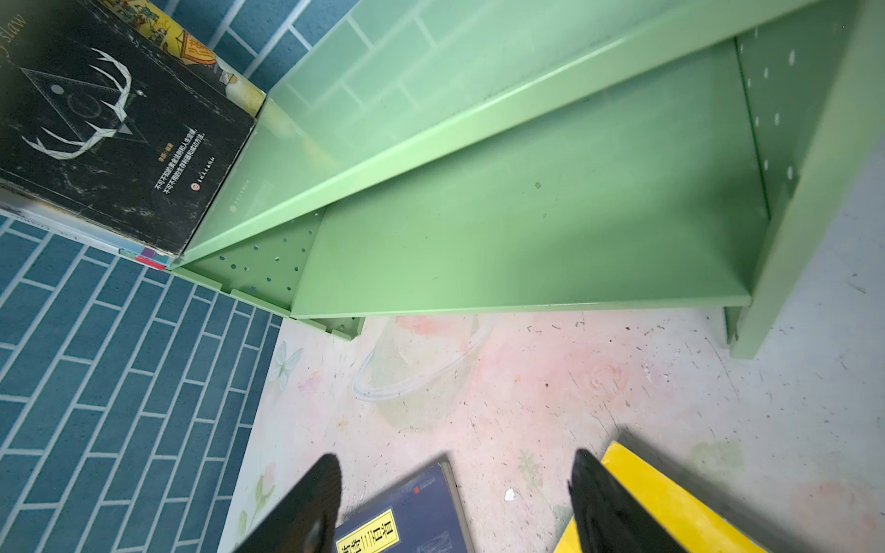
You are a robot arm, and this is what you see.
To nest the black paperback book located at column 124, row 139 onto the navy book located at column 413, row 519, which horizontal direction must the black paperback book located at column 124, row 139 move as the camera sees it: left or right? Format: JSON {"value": "right"}
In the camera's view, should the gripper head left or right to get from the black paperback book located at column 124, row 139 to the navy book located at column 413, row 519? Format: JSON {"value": "right"}
